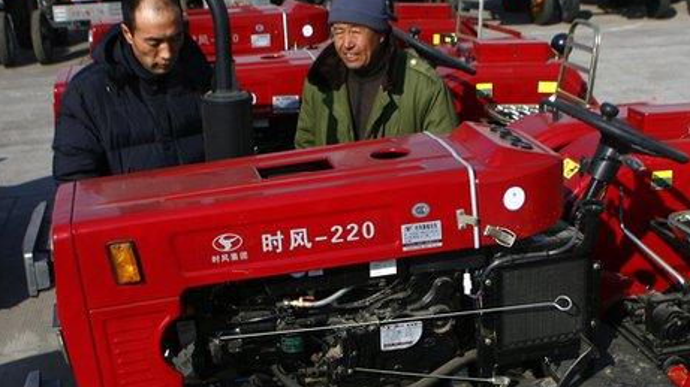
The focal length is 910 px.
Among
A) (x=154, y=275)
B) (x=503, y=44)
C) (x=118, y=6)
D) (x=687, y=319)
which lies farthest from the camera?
(x=118, y=6)

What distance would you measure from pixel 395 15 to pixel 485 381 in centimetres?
509

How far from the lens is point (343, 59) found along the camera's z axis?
3.37 metres

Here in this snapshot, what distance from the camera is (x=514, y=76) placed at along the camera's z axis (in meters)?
5.68

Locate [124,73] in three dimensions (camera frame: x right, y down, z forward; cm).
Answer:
(-76, -41, 320)

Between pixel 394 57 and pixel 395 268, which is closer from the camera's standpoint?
pixel 395 268

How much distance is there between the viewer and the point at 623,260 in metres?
3.41

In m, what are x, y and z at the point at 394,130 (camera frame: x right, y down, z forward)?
(0.18, -0.23, 3.40)

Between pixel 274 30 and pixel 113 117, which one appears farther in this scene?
pixel 274 30

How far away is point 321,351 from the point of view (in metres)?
2.45

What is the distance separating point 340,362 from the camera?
7.90 ft

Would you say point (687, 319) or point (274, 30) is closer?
point (687, 319)

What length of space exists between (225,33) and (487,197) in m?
0.80

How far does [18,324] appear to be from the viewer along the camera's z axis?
4600 mm

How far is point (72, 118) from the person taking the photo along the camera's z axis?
3.10 metres

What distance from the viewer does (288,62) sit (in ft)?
17.4

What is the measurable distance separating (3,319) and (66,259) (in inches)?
108

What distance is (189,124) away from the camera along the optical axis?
3.28m

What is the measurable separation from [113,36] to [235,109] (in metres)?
0.94

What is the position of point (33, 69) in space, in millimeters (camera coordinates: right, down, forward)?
(-3717, -1473, 11139)

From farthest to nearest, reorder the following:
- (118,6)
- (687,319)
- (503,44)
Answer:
1. (118,6)
2. (503,44)
3. (687,319)

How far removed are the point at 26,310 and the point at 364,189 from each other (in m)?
3.00

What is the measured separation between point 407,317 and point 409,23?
4.74 m
